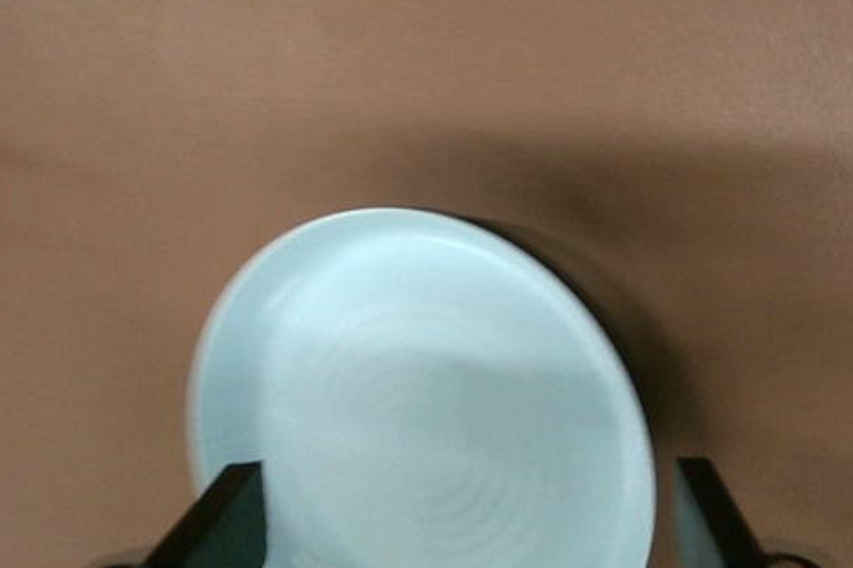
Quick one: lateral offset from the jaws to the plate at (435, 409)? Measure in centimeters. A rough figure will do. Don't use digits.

Two centimetres to the left

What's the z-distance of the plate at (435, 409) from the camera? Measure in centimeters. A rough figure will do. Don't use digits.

Twenty-seven centimetres

